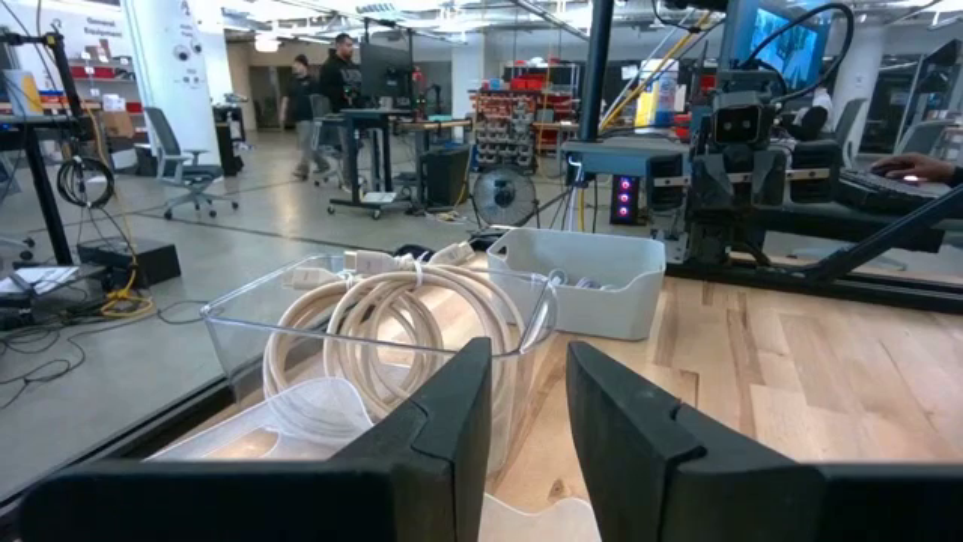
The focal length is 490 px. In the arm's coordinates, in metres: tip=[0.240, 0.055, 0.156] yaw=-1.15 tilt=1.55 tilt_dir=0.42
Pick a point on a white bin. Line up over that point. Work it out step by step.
White bin: at (617, 261)
Where the gripper would land: below the picture
Error right in the picture ~ 0.120 m
Error up in the picture ~ 0.364 m
Picture right, in the arm's axes = (cos(yaw), sin(yaw)) = (cos(-1.15), sin(-1.15)) = (0.408, -0.913)
Picture up, in the arm's axes = (-sin(yaw), cos(yaw)) = (0.913, 0.408)
Move = error right * picture right + error up * picture up = 0.120 * (0.408, -0.913) + 0.364 * (0.913, 0.408) = (0.381, 0.039) m
Target = tip + move = (0.240, 0.055) + (0.381, 0.039) = (0.621, 0.094) m
Distance to move = sqrt(0.381**2 + 0.039**2) = 0.383 m
Already lined up (within 0.02 m)? 0.383 >= 0.02, so no
